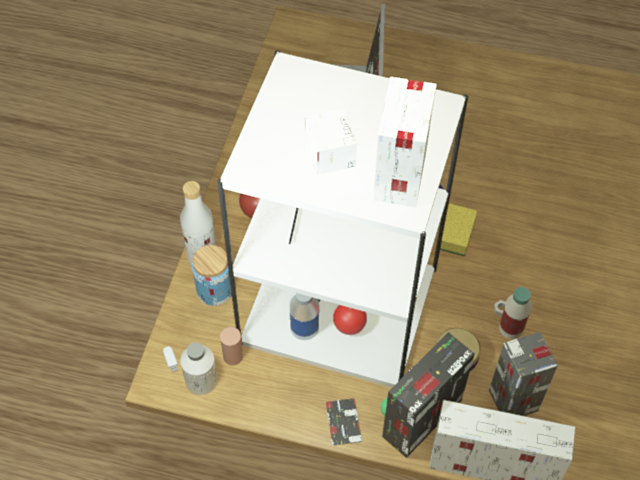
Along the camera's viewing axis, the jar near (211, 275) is 2.00 metres out.
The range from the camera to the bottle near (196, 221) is 2.01 metres.
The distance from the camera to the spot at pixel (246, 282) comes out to 2.12 metres.
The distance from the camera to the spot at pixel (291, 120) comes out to 1.67 metres.
